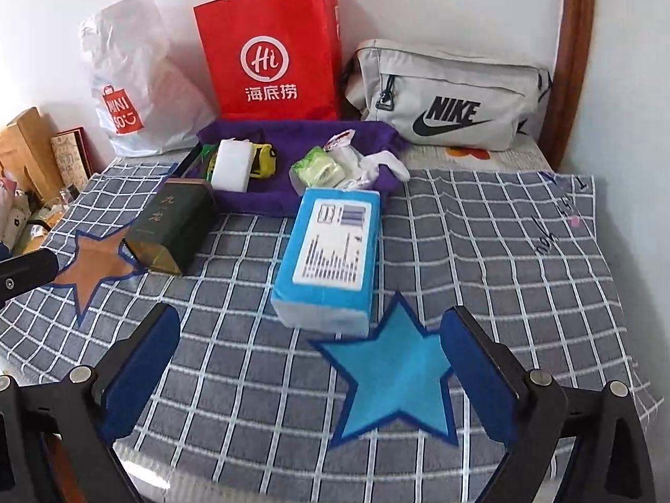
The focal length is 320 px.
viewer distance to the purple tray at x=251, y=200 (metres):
0.426
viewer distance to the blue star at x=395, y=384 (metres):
0.259
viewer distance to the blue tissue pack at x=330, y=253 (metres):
0.313
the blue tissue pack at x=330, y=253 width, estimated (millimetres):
91
